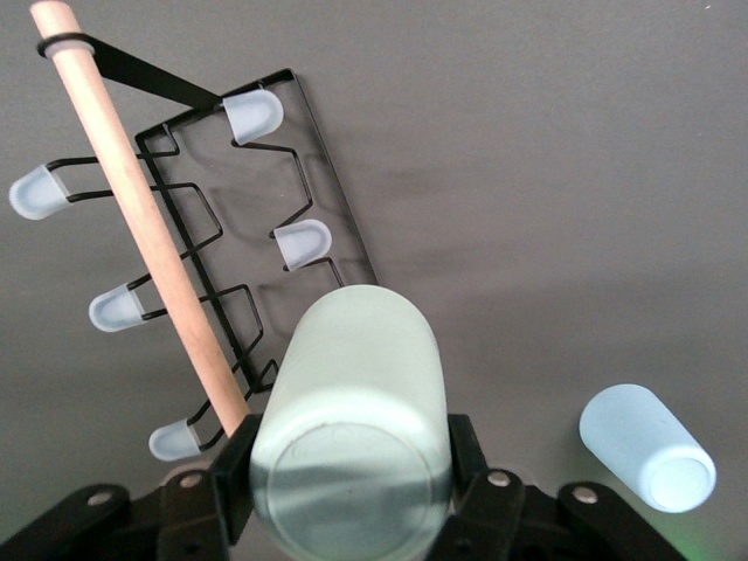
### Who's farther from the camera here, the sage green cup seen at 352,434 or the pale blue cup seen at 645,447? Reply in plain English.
In this photo, of the sage green cup seen at 352,434 and the pale blue cup seen at 645,447, the more distant one is the pale blue cup.

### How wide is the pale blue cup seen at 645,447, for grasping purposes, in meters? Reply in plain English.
Width-wise, the pale blue cup seen at 645,447 comes in at 0.064 m.

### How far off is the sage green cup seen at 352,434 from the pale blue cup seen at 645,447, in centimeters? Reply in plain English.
The Euclidean distance from the pale blue cup seen at 645,447 to the sage green cup seen at 352,434 measures 30.9 cm.

